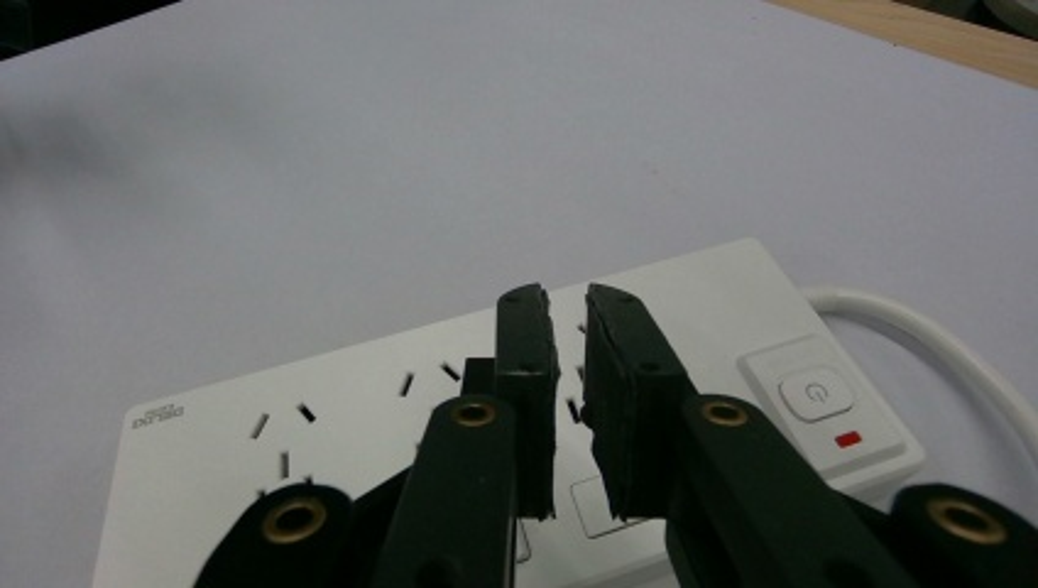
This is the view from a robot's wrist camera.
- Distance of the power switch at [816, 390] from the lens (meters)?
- Looks like 0.145m.
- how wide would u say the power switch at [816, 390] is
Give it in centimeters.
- Somewhere near 1.3cm.
